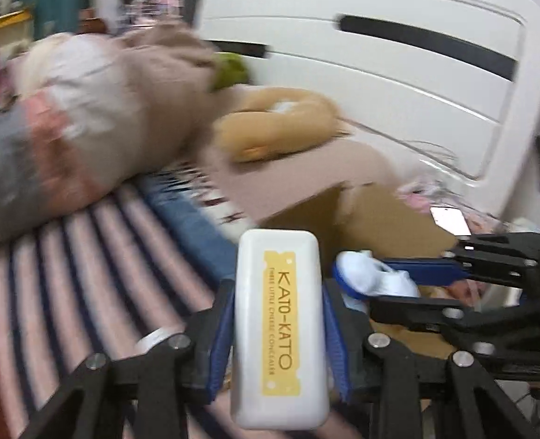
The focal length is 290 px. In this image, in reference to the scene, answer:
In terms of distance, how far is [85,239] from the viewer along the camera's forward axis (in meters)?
0.481

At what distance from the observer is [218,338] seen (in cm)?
8.6

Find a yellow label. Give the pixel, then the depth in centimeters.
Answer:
[280,325], 10.1 centimeters

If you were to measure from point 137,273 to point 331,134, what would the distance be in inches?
20.13

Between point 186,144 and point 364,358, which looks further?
point 186,144

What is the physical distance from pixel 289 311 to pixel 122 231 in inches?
19.66

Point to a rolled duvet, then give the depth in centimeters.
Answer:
(46, 147), 42.4 centimeters

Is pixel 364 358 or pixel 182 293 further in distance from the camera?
pixel 182 293

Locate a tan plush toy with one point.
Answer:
[280,124]

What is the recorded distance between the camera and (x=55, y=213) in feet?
1.606

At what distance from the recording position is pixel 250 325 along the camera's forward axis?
101 mm

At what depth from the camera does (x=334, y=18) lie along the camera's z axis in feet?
2.305

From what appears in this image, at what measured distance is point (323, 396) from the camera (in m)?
0.091

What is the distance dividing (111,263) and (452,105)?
808 mm

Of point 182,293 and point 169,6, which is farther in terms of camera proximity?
point 169,6

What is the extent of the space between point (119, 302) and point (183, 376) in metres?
0.380

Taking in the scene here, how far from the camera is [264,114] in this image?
1.940 ft

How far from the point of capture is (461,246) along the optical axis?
16.9 centimetres

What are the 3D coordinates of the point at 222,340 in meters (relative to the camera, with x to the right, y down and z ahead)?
(-0.016, 0.040, 0.088)

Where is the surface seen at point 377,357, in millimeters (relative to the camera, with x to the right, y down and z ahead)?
(30, 39, 71)

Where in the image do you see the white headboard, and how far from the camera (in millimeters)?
(396, 59), 620 millimeters

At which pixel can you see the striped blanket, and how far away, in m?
(60, 284), 0.384 m

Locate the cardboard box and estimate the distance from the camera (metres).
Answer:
[373, 213], 0.348 metres
